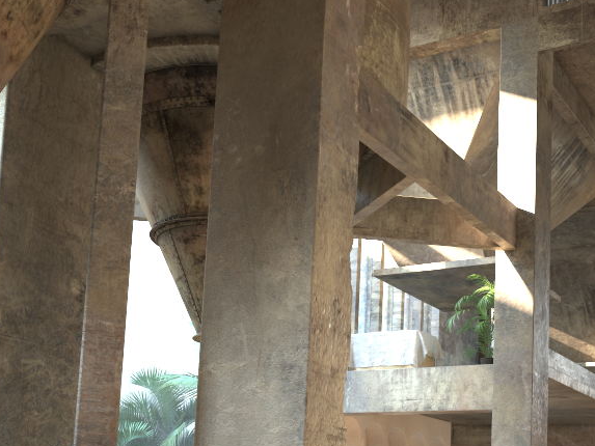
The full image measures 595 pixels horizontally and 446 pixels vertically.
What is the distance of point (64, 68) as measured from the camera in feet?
33.6

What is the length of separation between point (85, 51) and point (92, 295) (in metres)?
3.93

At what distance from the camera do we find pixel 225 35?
331 inches

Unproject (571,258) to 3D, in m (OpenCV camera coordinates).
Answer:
(7.47, 0.94, 24.76)

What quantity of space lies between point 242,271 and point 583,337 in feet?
68.6

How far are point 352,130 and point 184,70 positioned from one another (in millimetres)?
3040

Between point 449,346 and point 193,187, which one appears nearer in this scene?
point 193,187

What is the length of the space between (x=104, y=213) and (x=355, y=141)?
7.14 feet

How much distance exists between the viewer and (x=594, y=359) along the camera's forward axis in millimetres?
26516

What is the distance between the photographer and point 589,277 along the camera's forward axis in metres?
25.2

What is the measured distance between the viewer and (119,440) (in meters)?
50.6

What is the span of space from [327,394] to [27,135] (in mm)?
4443

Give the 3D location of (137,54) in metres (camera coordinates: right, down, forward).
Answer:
(-1.31, -1.36, 8.09)

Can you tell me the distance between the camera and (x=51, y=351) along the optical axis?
30.9ft

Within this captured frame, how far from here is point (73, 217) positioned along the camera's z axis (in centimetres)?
999

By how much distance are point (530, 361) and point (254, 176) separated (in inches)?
270

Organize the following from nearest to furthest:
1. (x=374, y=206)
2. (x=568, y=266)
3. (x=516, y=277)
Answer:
1. (x=374, y=206)
2. (x=516, y=277)
3. (x=568, y=266)

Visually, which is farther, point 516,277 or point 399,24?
point 516,277

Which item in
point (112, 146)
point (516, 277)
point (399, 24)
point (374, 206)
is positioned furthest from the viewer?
point (516, 277)

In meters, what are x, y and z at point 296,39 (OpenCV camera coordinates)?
(0.00, -1.47, 7.95)

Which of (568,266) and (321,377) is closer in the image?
(321,377)

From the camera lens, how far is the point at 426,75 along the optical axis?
16.2 meters

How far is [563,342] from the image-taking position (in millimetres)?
26691
